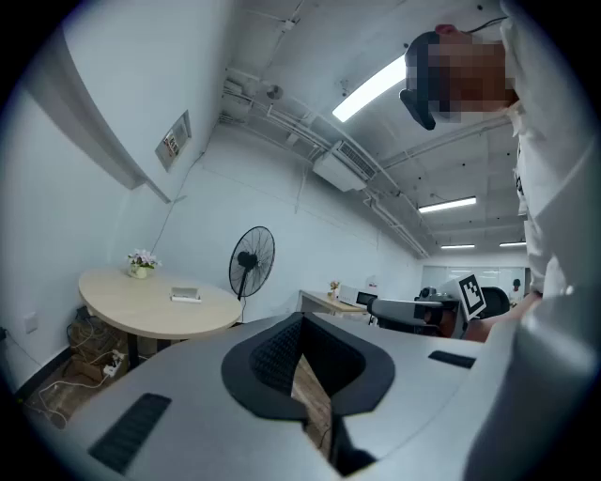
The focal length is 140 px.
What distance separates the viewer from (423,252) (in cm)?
501.0

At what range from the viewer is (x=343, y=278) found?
3036 mm

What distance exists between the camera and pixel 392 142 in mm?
1974

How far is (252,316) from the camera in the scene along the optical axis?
2.061 m

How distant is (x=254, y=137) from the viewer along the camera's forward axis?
7.177ft

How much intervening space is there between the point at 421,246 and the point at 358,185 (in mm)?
4330

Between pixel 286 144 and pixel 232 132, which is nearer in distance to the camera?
pixel 232 132

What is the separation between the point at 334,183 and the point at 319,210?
2.245 ft

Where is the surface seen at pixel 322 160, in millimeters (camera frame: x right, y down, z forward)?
(408, -1465, 2341)

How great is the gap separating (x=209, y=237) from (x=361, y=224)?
3.297m

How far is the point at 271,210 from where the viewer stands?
7.640 feet

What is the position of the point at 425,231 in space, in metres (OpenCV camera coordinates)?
(5.302, -0.394, 4.800)

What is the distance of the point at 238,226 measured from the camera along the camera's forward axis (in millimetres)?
2052

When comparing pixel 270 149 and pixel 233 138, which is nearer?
pixel 233 138

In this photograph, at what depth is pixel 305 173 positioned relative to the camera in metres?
2.648

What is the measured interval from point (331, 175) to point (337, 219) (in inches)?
37.70

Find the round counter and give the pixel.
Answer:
(113, 295)

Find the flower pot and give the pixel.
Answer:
(143, 269)

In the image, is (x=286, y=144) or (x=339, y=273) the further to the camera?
(x=339, y=273)
